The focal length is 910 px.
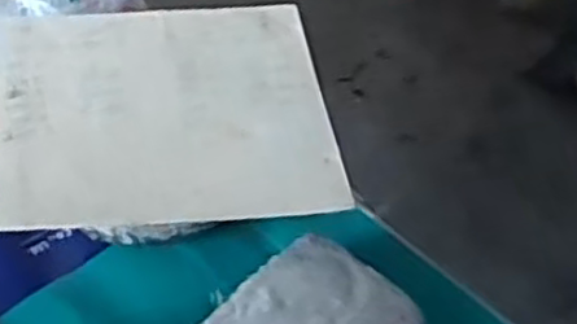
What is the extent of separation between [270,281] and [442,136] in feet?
4.00

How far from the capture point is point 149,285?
74.6 centimetres

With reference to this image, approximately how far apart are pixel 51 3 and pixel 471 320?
47.4 centimetres

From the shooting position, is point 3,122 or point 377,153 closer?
point 3,122

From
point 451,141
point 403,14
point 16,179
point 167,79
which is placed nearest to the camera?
point 16,179

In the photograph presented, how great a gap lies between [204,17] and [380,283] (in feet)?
0.98

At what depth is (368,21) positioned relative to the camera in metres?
2.19

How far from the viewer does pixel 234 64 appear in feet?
2.67

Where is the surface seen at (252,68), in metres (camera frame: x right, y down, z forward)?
(-0.033, -0.082, 0.813)

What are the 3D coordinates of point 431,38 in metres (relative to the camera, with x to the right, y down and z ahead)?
(0.323, -0.284, 2.205)

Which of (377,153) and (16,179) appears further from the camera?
(377,153)

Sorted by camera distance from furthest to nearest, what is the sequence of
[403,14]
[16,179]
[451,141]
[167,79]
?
[403,14] > [451,141] > [167,79] > [16,179]

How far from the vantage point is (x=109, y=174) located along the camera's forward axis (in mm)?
708

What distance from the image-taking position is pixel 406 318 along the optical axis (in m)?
0.70

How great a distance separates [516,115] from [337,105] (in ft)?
1.21

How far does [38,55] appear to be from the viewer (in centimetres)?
77.4

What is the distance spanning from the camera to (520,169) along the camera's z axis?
5.962 ft

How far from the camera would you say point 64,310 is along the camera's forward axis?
0.70 m

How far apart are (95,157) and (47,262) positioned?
0.327 feet

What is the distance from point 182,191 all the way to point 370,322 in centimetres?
17.6

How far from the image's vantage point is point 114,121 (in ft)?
2.44

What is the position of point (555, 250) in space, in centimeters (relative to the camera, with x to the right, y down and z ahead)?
(49.1, 16.8, 177.5)

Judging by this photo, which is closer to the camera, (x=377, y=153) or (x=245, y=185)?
(x=245, y=185)
